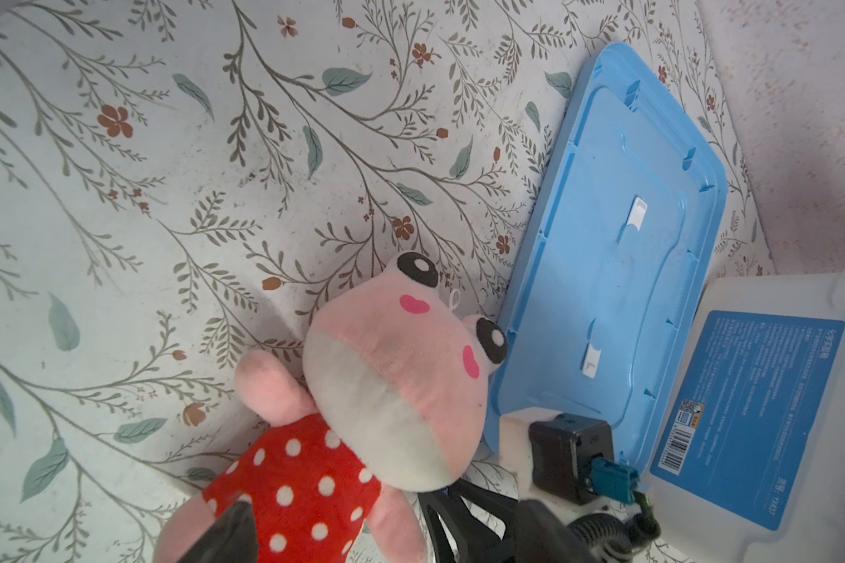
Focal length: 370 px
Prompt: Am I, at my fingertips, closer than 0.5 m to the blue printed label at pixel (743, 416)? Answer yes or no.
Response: Yes

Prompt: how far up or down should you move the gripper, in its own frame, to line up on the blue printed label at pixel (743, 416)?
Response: Down: 0.153 m

